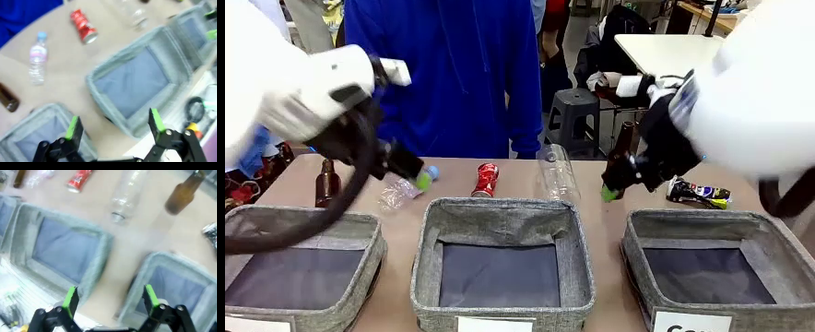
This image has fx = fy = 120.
**Question:** Report the depth value at the red can near 79,179.
(A) 33.9 centimeters
(B) 18.7 centimeters
**Answer:** A

**Question:** ok so the basket near 159,259 and pixel 8,245, which one is further away from the camera in this shot
(A) pixel 8,245
(B) the basket near 159,259
**Answer:** A

**Question:** distance camera the dark can near 212,232
(A) 91.8 centimeters
(B) 49.6 centimeters
(C) 26.8 centimeters
(D) 14.4 centimeters
**Answer:** C

